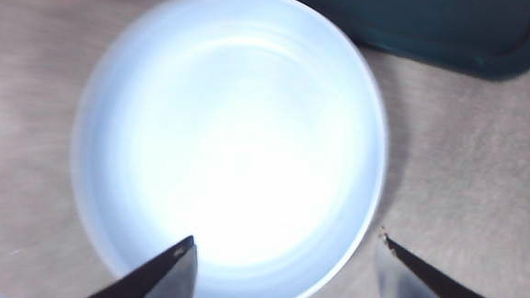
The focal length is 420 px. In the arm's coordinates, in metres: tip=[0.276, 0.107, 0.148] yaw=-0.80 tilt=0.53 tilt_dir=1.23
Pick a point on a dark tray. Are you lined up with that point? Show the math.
Dark tray: at (471, 9)
Going straight down, the gripper lands at: (341, 238)
Error right in the picture ≈ 0.074 m
Error up in the picture ≈ 0.131 m
Picture right, in the arm's axes = (cos(yaw), sin(yaw)) = (cos(-0.80), sin(-0.80)) = (0.697, -0.717)
Picture up, in the arm's axes = (-sin(yaw), cos(yaw)) = (0.717, 0.697)
Move = error right · picture right + error up · picture up = 0.074 · (0.697, -0.717) + 0.131 · (0.717, 0.697) = (0.146, 0.038) m
Target = tip + move = (0.276, 0.107) + (0.146, 0.038) = (0.422, 0.145) m
Distance to move = √(0.146² + 0.038²) = 0.151 m
Lined up (within 0.02 m)? 0.151 ≥ 0.02, so no
